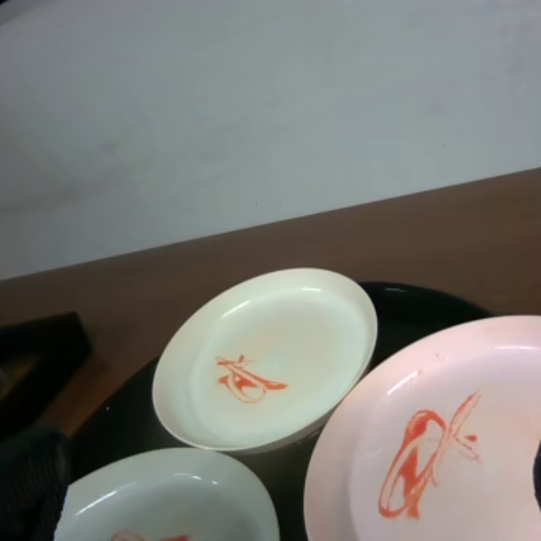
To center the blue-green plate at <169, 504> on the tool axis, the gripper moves 3.3 in to the left and 7.6 in down.
